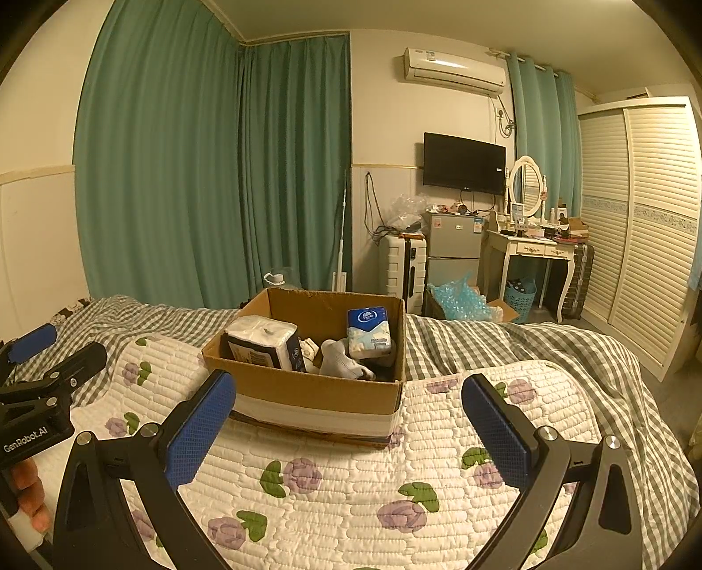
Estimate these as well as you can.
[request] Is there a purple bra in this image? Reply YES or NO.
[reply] NO.
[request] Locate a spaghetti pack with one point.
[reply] Not in the image.
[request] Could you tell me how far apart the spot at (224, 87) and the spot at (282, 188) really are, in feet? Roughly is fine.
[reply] 3
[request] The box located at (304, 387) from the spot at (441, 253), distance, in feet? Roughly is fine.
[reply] 6
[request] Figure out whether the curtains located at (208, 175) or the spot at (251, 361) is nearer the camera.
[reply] spot at (251, 361)
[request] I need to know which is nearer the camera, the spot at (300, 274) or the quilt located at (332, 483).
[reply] quilt located at (332, 483)
